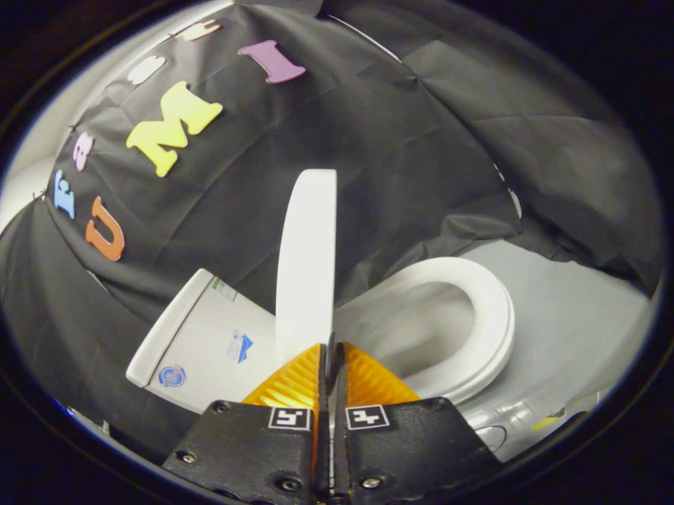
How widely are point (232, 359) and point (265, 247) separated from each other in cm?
67.6

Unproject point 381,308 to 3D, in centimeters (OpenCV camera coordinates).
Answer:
(9.8, 14.0, 47.7)

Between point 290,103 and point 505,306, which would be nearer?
point 505,306

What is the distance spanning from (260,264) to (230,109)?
31.57 inches

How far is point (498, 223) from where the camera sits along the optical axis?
890 mm

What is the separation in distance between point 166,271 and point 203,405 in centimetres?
97.3

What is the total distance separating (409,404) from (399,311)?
0.434 m

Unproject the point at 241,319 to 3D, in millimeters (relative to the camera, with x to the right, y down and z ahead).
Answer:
(-224, 181, 478)

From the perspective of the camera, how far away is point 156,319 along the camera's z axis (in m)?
0.978

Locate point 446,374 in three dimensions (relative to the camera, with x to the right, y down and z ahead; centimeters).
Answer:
(16.4, 20.6, 25.6)

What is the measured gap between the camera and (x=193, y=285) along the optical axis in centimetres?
42.6

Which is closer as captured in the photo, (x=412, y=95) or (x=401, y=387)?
(x=401, y=387)

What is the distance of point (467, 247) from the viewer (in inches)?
41.32

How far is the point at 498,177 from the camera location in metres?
0.790

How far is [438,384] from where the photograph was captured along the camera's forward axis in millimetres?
252

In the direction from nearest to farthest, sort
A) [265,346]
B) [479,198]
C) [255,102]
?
[265,346] → [255,102] → [479,198]

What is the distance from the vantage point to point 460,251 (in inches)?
41.98

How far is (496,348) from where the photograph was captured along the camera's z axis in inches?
9.50

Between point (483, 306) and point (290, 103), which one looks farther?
point (290, 103)

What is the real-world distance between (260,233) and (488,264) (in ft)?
3.376

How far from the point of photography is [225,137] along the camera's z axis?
0.685 m

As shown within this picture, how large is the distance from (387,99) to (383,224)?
2.109 feet

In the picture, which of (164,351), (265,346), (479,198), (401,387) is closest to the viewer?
(401,387)
